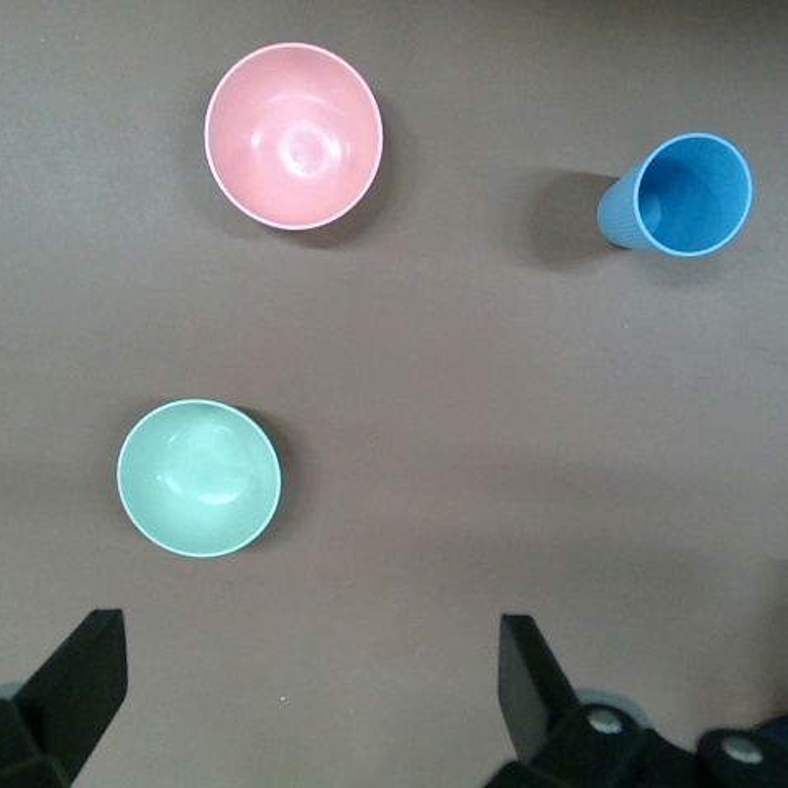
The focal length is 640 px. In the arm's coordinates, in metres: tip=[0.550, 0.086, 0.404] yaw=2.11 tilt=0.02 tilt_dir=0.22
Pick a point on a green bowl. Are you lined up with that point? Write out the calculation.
Green bowl: pixel (197, 475)
Spot straight below the gripper: (346, 402)
Gap right in the image ~ -0.135 m
Gap up in the image ~ -0.065 m
Image right, in the arm's axes = (cos(yaw), sin(yaw)) = (cos(2.11), sin(2.11)) = (-0.513, 0.858)
Image up, in the arm's axes = (-sin(yaw), cos(yaw)) = (-0.858, -0.513)
Move = gap right * image right + gap up * image up = -0.135 * (-0.513, 0.858) + (-0.065) * (-0.858, -0.513) = (0.125, -0.082) m
New position = tip + move = (0.550, 0.086) + (0.125, -0.082) = (0.675, 0.004) m
Distance to move = sqrt(0.125**2 + (-0.082)**2) = 0.149 m
Lined up (within 0.02 m)? 0.149 >= 0.02, so no
